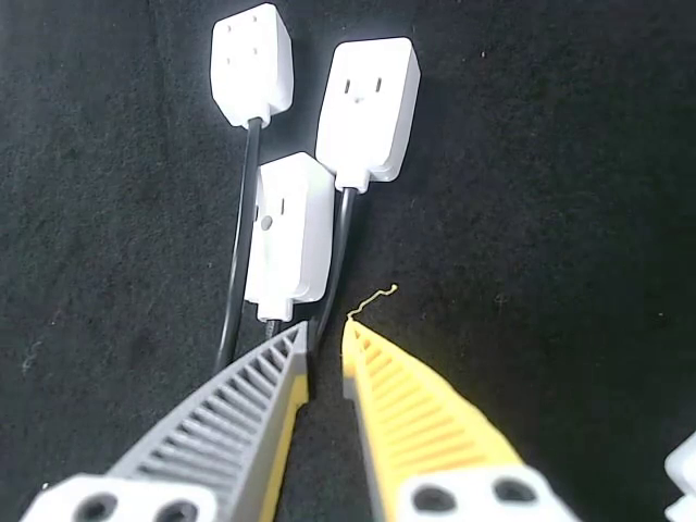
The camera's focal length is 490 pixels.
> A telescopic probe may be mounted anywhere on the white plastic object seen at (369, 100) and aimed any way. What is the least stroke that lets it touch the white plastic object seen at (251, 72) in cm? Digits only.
1.9
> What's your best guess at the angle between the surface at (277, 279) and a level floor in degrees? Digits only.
15
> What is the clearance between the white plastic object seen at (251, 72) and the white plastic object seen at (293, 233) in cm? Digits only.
2.4
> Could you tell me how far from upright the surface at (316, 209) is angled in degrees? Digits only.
27
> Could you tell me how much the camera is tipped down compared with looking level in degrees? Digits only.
65
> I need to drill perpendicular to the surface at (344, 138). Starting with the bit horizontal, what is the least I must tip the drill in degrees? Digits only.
83
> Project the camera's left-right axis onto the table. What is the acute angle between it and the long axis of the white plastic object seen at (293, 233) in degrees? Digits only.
86
